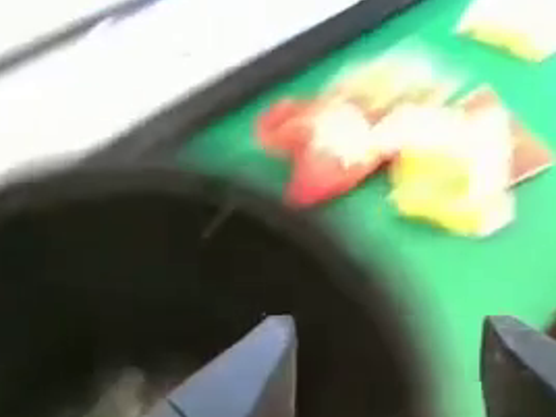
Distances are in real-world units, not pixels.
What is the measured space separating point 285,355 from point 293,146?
1.097 ft

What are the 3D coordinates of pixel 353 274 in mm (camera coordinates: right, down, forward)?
(25, 22, 218)

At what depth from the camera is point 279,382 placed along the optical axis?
84 millimetres

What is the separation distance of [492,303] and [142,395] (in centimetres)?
19.0

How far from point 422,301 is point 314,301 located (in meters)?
0.14

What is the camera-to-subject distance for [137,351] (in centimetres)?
29.3

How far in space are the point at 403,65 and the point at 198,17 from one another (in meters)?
0.16

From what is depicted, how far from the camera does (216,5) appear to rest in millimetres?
536

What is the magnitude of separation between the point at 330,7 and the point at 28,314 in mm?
361

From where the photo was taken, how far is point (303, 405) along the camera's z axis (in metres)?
0.28

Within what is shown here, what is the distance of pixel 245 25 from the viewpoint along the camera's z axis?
516 mm

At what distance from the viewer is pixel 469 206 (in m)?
0.39

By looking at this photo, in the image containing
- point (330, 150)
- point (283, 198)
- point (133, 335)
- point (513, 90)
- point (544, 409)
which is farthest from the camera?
point (513, 90)

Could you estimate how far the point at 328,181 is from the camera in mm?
399

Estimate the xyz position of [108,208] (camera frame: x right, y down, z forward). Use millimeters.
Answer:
(-59, 0, 239)

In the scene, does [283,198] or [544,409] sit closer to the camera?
[544,409]

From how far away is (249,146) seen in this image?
1.409 feet

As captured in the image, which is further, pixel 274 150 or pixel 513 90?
pixel 513 90

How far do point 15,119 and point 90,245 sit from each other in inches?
9.18

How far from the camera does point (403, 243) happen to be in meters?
0.38

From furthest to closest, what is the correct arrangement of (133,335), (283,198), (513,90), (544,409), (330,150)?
1. (513,90)
2. (330,150)
3. (133,335)
4. (283,198)
5. (544,409)

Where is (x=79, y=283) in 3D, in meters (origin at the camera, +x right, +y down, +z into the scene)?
(-0.076, 0.029, 0.260)

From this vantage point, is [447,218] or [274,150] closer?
[447,218]
